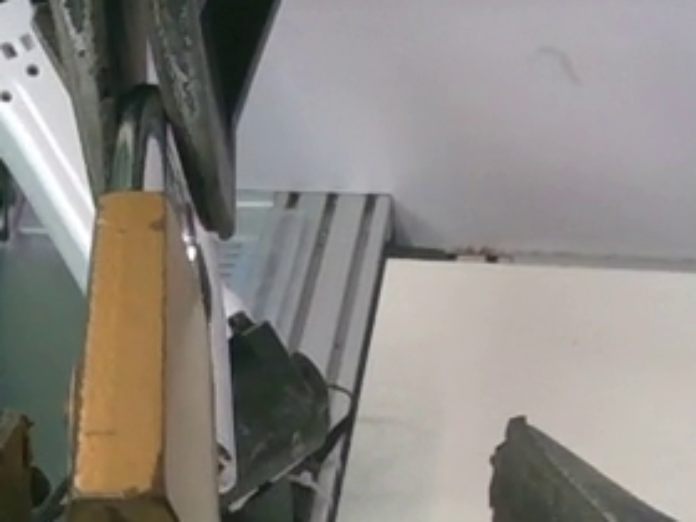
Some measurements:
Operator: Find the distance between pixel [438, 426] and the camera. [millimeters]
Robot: It's about 650 millimeters away.
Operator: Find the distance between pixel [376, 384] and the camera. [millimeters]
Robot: It's about 679 millimeters away.
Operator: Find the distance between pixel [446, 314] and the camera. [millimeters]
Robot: It's about 722 millimeters away.
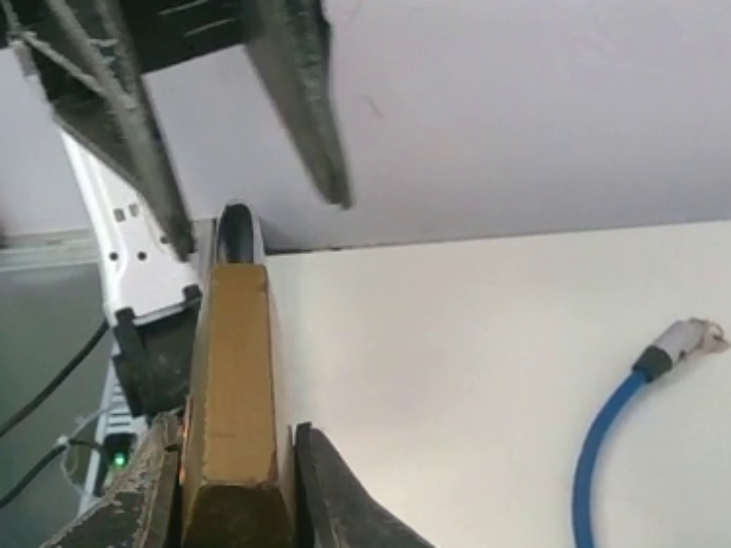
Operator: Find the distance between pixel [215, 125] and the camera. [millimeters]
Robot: It's about 819 millimeters away.
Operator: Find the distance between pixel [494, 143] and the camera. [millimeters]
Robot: It's about 859 millimeters away.
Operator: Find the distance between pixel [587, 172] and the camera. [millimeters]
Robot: It's about 885 millimeters away.
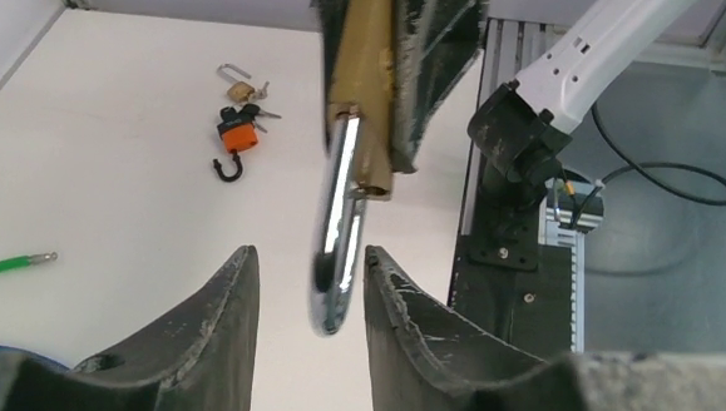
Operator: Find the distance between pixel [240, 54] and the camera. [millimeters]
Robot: It's about 795 millimeters away.
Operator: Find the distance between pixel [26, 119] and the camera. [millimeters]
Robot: It's about 739 millimeters away.
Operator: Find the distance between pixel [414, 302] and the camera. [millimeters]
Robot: It's about 103 millimeters away.
